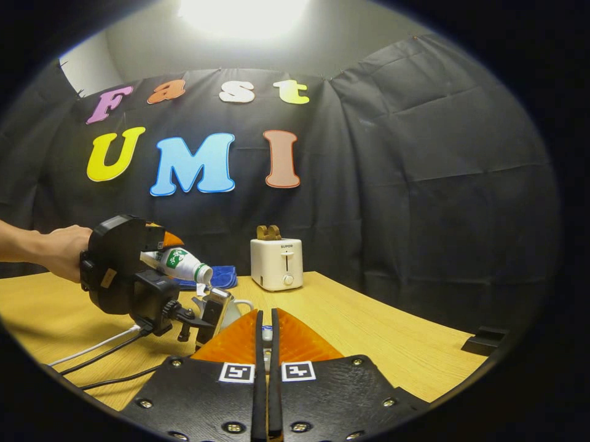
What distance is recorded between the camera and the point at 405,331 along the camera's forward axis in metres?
0.237

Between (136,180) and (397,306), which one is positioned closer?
(397,306)

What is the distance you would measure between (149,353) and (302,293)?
42.0 centimetres

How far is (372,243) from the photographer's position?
71.6cm

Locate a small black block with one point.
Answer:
(483,339)

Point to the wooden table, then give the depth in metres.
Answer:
(395, 344), 0.209 metres

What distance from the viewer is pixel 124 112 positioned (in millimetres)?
611

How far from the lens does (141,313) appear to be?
0.473ft

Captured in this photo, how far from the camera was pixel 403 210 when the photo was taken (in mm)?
620

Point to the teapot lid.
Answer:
(267, 334)

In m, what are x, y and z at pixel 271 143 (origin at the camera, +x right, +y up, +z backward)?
(-0.097, 0.405, -0.839)

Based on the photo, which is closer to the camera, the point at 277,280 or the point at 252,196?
the point at 277,280

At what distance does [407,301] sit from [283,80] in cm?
145.5

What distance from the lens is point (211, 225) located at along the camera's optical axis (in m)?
0.726

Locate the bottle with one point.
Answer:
(177,263)

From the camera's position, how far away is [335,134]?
89.8cm

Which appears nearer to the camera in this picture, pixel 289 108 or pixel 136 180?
pixel 136 180

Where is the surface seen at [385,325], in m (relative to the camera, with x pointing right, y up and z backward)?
(0.173, -0.205, -0.278)

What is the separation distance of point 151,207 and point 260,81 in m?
1.051

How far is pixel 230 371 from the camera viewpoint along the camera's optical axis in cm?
5.5

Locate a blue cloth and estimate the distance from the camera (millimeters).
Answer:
[217,276], 582 millimeters

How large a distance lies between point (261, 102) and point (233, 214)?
0.724 meters

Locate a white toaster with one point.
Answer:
(276, 264)
